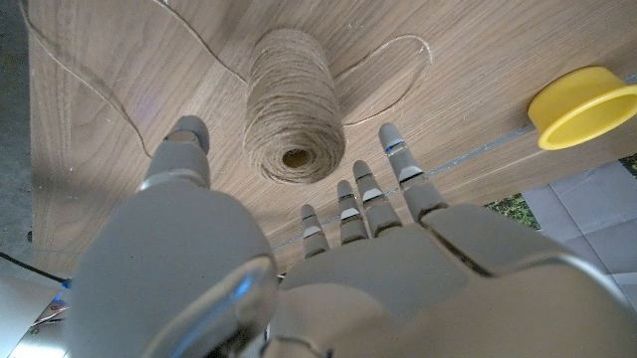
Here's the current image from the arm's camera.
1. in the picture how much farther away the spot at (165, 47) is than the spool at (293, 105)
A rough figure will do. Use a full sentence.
Measured from the camera, the spot at (165, 47) sits behind the spool at (293, 105) by 52 mm.
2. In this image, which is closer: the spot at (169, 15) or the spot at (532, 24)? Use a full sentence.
From the camera's viewpoint, the closer of the spot at (169, 15) and the spot at (532, 24) is the spot at (169, 15).
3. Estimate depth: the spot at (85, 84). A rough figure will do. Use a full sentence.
Seen from the camera, the spot at (85, 84) lies at a depth of 201 mm.
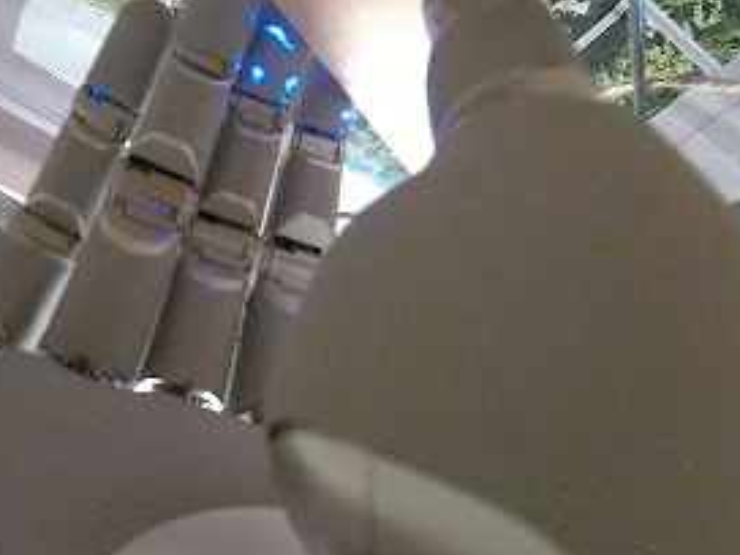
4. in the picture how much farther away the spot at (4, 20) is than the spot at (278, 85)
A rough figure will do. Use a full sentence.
Measured from the camera, the spot at (4, 20) sits behind the spot at (278, 85) by 431 mm.
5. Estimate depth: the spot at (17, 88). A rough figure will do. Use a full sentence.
Seen from the camera, the spot at (17, 88) lies at a depth of 617 mm.
